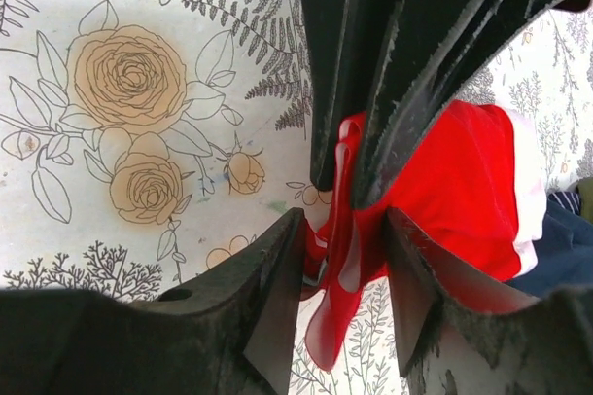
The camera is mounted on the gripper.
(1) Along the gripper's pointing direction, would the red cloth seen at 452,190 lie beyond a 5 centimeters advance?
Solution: no
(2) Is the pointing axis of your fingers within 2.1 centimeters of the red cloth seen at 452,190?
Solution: no
